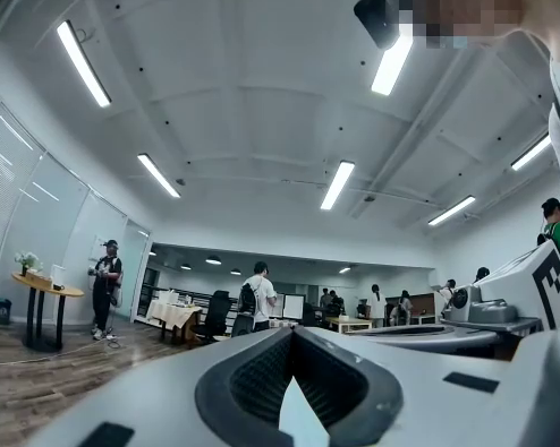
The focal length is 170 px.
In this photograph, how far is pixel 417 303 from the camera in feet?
14.145

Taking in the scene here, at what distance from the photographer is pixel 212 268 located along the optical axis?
5707 mm

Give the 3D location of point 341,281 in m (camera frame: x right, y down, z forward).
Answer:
(2.072, 1.916, 5.301)

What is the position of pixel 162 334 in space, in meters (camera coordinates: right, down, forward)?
(-2.351, 2.106, 2.589)

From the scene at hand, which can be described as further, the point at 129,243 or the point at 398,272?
the point at 398,272

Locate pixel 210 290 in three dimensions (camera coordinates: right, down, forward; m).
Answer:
(-2.429, 2.257, 5.406)

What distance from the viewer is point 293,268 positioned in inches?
217.92

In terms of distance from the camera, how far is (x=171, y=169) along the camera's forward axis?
11.890ft

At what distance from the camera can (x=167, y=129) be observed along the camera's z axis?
283.5 cm

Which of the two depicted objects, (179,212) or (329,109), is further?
(179,212)

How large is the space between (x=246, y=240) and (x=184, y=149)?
2.492m

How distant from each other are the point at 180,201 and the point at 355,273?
597.3 centimetres

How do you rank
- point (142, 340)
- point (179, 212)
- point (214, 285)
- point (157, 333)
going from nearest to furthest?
point (142, 340) → point (157, 333) → point (179, 212) → point (214, 285)

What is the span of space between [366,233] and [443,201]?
212.9 centimetres

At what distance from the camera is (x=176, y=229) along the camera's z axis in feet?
14.047

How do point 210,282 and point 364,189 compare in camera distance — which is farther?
point 210,282

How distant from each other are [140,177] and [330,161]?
4.016m

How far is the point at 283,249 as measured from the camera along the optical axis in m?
4.088

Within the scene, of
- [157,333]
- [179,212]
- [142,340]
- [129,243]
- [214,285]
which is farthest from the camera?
[214,285]

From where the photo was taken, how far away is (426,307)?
397.6 cm

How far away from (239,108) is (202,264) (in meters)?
5.098

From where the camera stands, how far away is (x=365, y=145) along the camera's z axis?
2.729 meters

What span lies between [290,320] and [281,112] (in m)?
3.388
